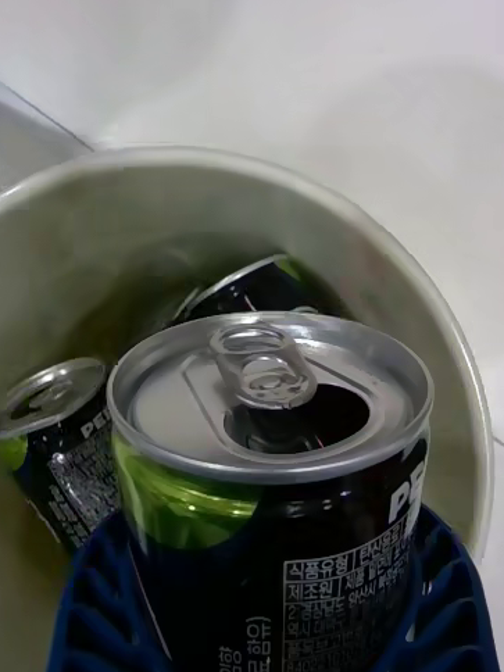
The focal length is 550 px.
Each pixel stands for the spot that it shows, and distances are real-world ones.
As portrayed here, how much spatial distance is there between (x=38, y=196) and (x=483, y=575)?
0.40 meters

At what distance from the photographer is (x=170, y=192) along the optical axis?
0.653 ft

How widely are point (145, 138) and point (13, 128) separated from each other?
0.319 ft

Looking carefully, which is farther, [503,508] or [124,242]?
[503,508]

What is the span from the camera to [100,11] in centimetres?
40.3

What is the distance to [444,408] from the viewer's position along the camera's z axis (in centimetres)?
19.0

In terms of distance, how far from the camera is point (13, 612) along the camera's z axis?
21.5 cm

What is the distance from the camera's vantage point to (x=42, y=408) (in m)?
0.22

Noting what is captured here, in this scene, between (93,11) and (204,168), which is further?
(93,11)

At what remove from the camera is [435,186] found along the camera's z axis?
1.323 feet

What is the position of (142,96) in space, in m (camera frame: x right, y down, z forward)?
(-0.081, -0.178, 0.402)

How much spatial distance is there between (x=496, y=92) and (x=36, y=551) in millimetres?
429

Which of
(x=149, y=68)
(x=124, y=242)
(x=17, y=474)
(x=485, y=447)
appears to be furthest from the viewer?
(x=149, y=68)

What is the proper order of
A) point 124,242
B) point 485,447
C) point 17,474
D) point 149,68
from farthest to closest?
point 149,68 > point 124,242 > point 17,474 > point 485,447

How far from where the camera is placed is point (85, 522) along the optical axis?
0.706 ft

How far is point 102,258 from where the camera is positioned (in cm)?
24.4

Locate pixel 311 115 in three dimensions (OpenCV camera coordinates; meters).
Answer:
(0.045, -0.165, 0.403)

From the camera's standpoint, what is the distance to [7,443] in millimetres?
215

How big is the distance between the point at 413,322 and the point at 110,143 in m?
0.30

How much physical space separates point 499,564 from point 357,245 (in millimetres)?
328

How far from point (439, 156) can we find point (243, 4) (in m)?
0.19

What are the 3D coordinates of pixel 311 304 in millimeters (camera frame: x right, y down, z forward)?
(26, -14, 241)

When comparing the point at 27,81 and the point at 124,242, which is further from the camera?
the point at 27,81
